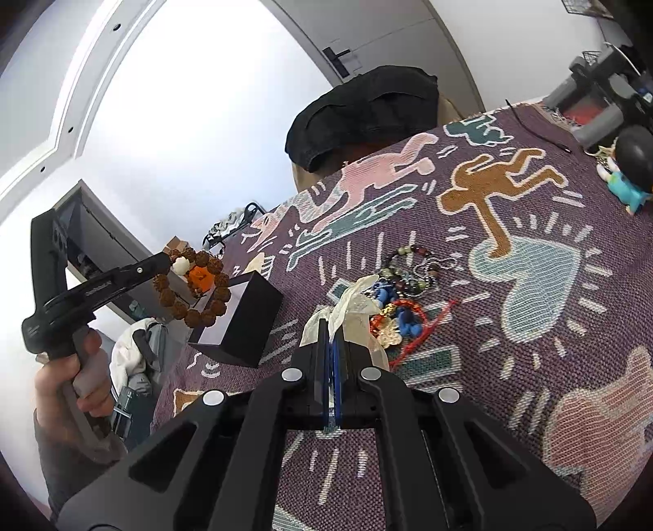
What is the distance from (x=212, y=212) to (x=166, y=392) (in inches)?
80.07

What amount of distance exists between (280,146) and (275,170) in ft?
0.68

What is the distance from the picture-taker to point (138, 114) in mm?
1392

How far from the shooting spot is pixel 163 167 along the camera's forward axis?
1.77m

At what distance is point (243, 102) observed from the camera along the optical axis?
4.693 ft

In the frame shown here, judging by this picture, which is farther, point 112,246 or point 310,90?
point 112,246

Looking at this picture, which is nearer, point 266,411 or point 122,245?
point 266,411

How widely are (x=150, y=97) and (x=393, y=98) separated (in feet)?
6.52

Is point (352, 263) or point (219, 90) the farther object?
point (219, 90)

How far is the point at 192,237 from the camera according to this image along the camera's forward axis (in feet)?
7.63

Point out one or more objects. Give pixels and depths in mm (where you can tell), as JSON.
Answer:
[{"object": "sheer cream pouch", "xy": [359, 302]}, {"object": "patterned table cover", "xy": [531, 229], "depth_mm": 186}, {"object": "open black box", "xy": [241, 323], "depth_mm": 288}]

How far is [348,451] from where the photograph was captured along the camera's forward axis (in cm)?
16.0

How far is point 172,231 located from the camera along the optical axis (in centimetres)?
228.4

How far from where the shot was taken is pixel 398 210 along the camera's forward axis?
13.10 inches

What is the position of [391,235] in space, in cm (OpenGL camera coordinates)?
(8.2, 3.3, -31.1)

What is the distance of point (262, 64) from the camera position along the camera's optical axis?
1.23 metres

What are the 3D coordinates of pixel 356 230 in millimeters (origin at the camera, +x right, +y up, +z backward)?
(42, 45, -361)

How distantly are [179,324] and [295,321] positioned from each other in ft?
9.89
